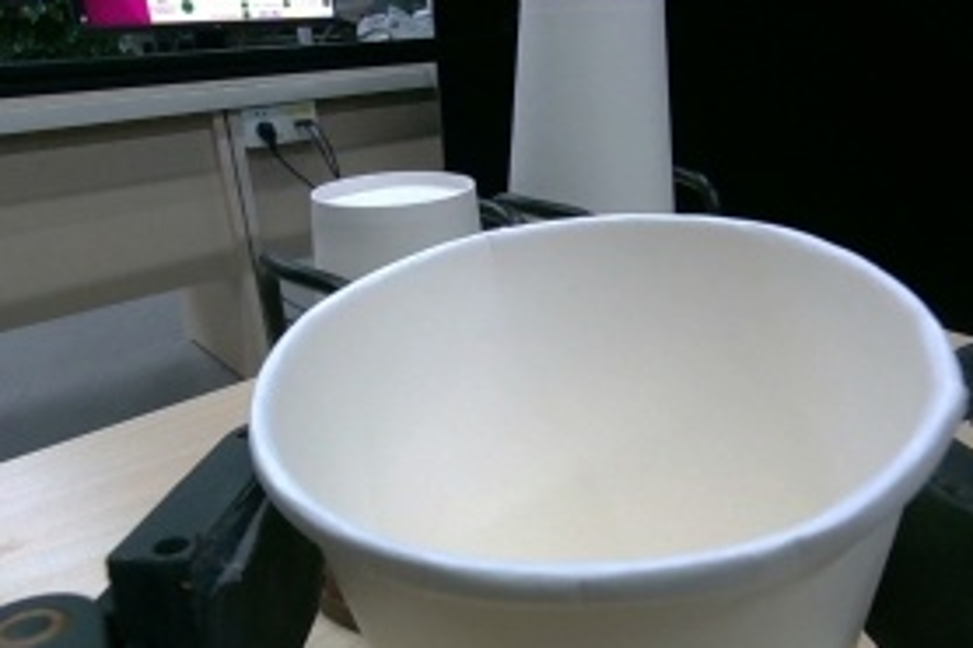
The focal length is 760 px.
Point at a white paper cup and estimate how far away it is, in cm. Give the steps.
Location: (386, 215)
Endpoints: (312, 238), (475, 197)
Apparent size = sqrt((475 - 312)^2 + (238 - 197)^2) = 168 px
Physical size ≈ 5.3 cm
Depth = focal length * physical size / apparent size = 760 * 5.3 / 168 = 24.0 cm
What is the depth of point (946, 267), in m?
0.736
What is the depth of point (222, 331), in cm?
194.8
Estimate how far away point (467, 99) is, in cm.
125.2
